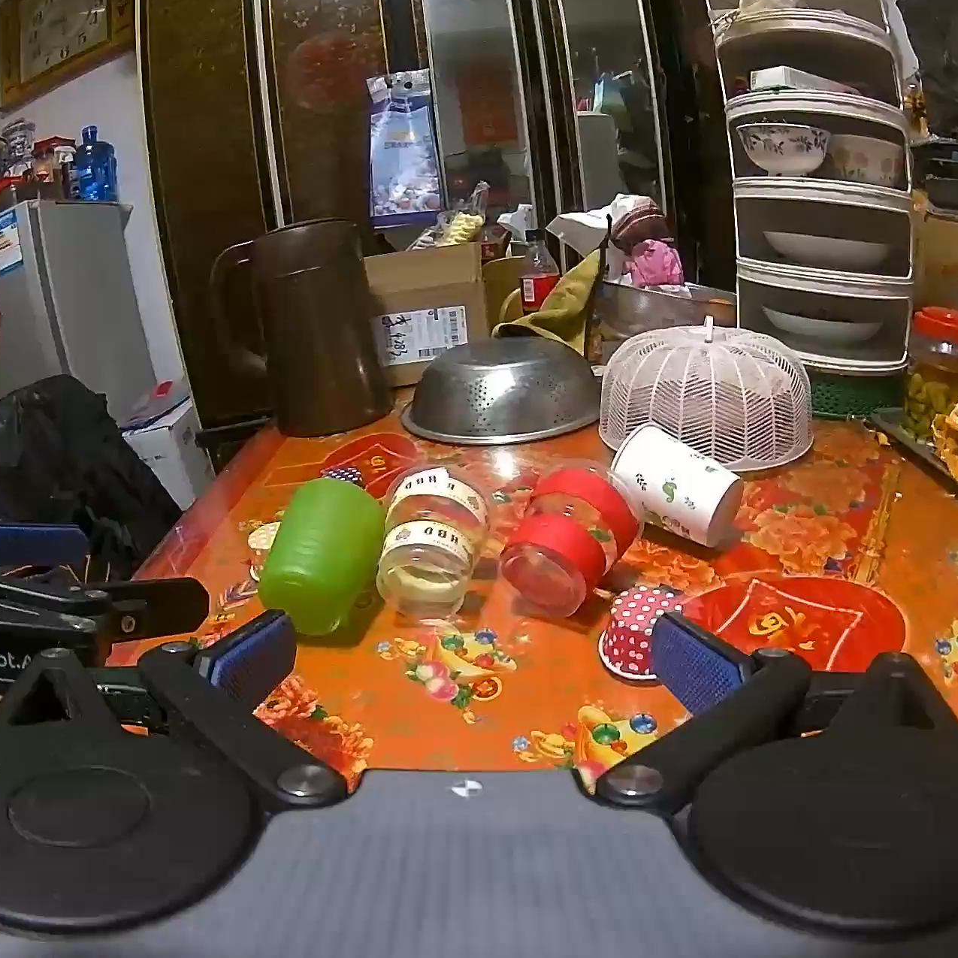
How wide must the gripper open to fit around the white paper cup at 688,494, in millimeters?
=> roughly 57 millimeters
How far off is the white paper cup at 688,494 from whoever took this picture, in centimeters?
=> roughly 34.2 centimeters
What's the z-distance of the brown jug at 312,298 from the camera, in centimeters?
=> roughly 60.7 centimeters
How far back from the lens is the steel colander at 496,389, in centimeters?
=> roughly 59.0 centimeters
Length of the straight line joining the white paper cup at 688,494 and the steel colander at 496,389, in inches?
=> roughly 11.5 inches
